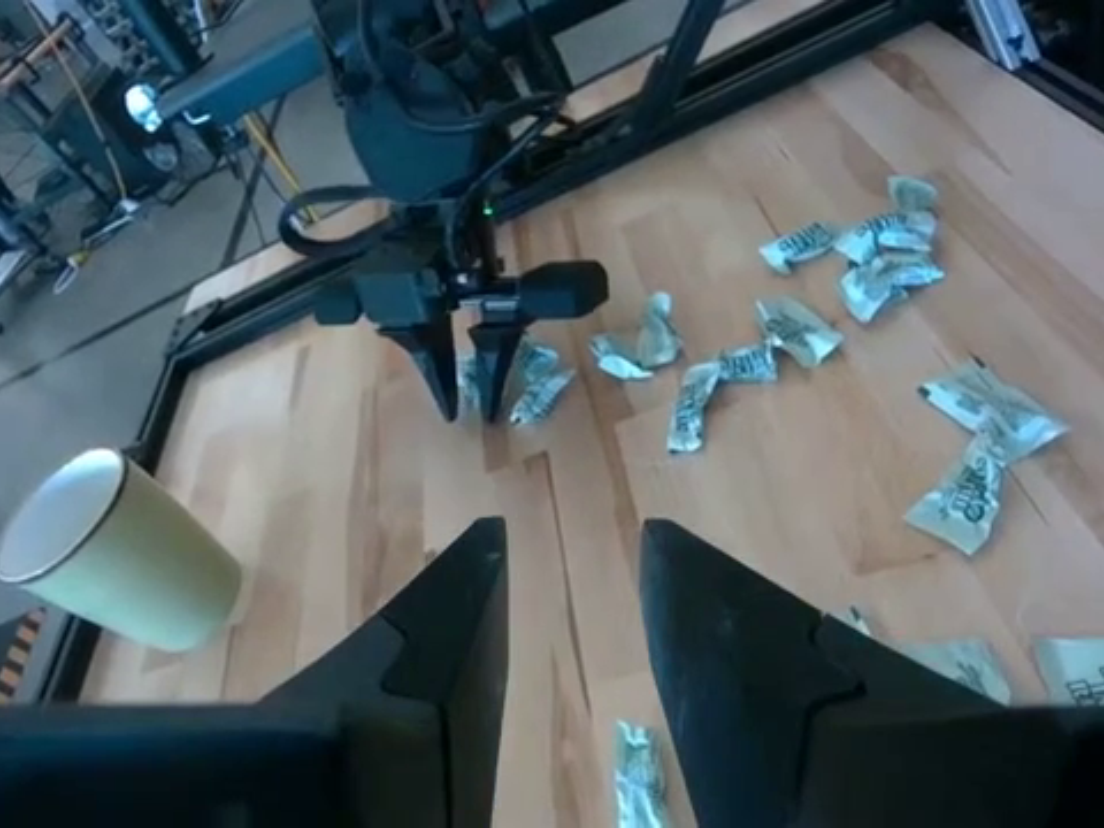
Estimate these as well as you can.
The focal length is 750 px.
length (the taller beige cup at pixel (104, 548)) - 0.140m
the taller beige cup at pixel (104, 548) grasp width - 0.089m
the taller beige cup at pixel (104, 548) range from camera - 0.419m
